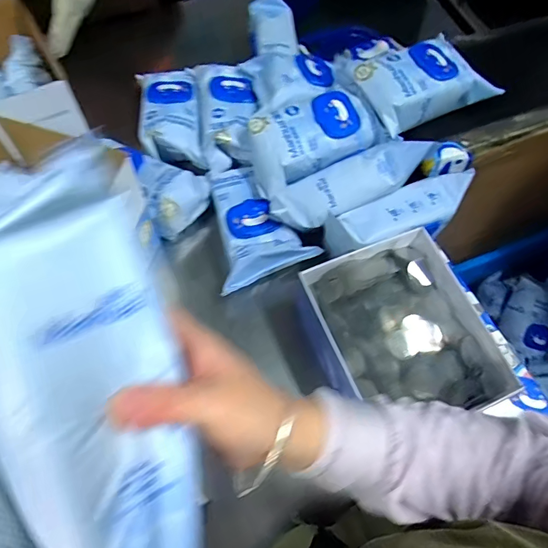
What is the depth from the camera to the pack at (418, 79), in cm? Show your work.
Opposite edges: (390, 135), (503, 90)
Physical size across the line of sight ≈ 19.4 cm
Apparent size = √((503 − 390)² + (135 − 90)²) = 122 px
Focal length ≈ 420 px
Depth = focal length × physical size / apparent size = 420 × 19.4 / 122 = 66.8 cm
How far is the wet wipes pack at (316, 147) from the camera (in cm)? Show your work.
Opposite edges: (253, 169), (371, 109)
Physical size across the line of sight ≈ 20.5 cm
Apparent size = √((371 − 253)² + (169 − 109)²) = 132 px
Depth = focal length × physical size / apparent size = 420 × 20.5 / 132 = 65.2 cm
